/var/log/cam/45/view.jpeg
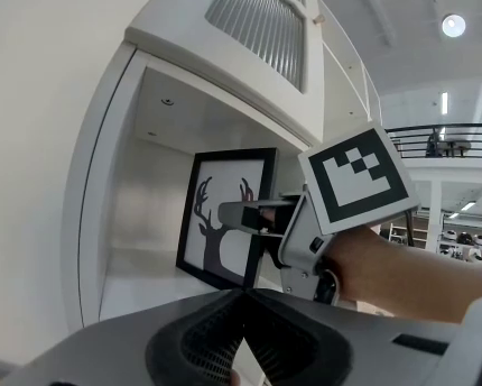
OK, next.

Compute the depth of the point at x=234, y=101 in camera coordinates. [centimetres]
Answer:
Roughly 18.6 centimetres from the viewpoint.
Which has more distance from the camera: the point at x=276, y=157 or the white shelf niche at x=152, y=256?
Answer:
Looks like the white shelf niche at x=152, y=256.
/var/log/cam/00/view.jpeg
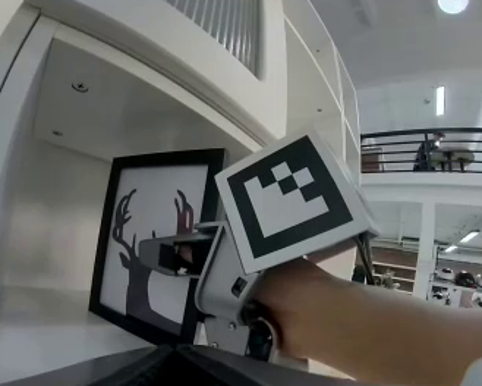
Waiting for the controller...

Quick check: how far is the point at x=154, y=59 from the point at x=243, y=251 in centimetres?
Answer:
Looks like 16.3 centimetres.
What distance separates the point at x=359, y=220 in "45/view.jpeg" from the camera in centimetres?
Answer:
8.9 centimetres, roughly.
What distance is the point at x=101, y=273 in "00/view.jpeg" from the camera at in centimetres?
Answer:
21.6 centimetres from the camera.
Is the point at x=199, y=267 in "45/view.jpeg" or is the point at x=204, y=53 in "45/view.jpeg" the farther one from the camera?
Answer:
I'd go with the point at x=199, y=267 in "45/view.jpeg".
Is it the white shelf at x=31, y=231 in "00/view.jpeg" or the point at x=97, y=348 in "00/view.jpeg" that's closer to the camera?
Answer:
The point at x=97, y=348 in "00/view.jpeg" is nearer the lens.
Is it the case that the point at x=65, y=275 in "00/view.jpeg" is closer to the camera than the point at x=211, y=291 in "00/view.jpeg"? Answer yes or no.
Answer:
No
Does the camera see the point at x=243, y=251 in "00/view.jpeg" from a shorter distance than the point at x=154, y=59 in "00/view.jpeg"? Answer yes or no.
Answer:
Yes
